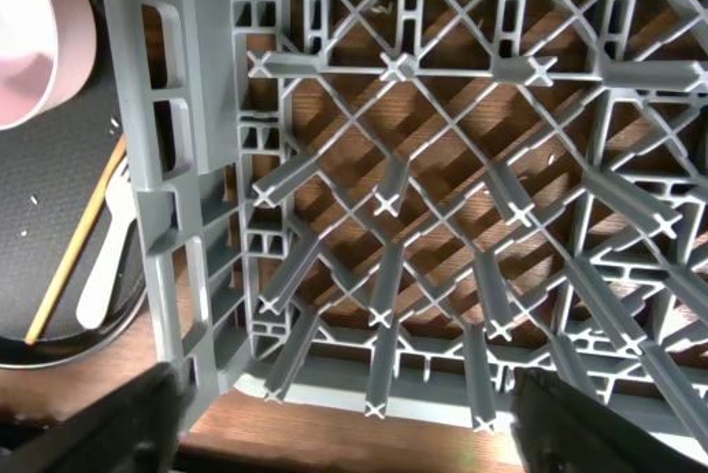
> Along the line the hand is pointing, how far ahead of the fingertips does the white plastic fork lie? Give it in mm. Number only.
211
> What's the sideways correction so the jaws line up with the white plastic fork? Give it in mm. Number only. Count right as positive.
-199
